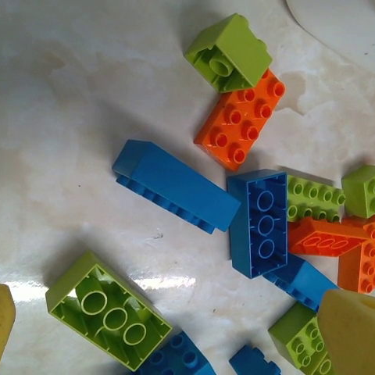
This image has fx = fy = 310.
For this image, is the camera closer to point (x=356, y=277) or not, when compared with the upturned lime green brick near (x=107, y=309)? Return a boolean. False
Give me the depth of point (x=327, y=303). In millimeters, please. I'd estimate 93 mm.
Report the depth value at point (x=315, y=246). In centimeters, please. Close to 24.1 cm.
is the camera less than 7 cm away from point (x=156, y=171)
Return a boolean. False
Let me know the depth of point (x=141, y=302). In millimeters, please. Its depth is about 160 mm.
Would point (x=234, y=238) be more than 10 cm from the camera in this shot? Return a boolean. True
